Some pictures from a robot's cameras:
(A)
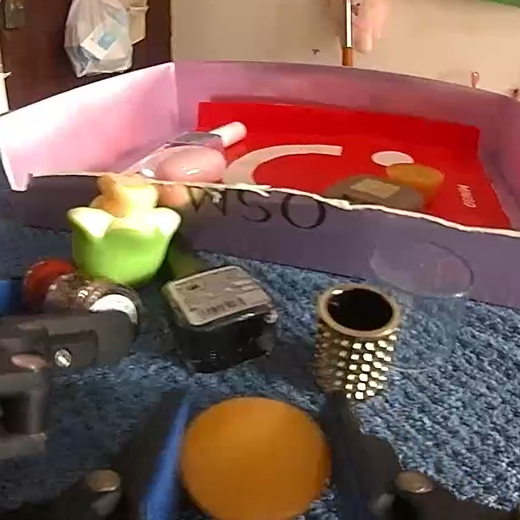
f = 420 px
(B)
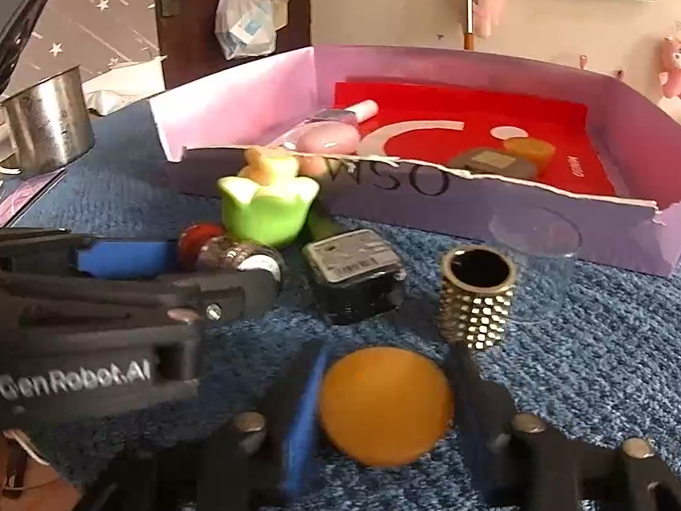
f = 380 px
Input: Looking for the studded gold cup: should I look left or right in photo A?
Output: Right
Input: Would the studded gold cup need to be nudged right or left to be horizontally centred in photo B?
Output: Left
